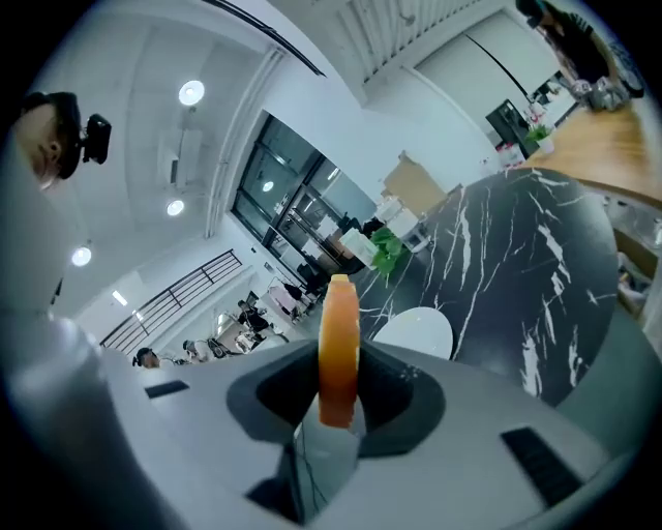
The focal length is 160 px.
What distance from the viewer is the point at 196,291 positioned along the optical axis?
374.4 centimetres

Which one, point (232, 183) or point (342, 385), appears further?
point (232, 183)

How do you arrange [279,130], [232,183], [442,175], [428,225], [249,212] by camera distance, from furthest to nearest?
[249,212]
[232,183]
[279,130]
[442,175]
[428,225]

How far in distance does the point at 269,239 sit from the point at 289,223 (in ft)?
2.956

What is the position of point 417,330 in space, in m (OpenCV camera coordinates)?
(0.123, 0.101, 0.209)

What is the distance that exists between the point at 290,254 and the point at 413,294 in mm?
4414

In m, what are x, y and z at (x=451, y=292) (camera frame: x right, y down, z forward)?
(0.187, 0.046, 0.216)

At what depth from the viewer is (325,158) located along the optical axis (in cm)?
308.4

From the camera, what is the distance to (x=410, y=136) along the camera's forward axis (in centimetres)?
208.1

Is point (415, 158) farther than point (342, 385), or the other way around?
point (415, 158)

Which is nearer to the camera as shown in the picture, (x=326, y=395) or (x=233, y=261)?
(x=326, y=395)

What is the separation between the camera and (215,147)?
2841 millimetres

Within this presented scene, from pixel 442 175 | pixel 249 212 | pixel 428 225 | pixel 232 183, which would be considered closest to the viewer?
pixel 428 225

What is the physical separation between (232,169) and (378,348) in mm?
5110

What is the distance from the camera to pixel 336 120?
2323 mm

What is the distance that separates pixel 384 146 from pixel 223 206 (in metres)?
4.721

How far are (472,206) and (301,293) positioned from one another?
432.9cm

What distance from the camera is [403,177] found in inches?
95.11

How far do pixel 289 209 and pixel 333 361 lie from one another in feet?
14.130

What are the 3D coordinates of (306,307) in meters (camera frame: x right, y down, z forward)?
(-0.830, 1.299, 4.446)

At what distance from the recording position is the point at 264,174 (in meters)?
3.707

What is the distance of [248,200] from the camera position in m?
4.150

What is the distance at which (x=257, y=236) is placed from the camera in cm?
458.8
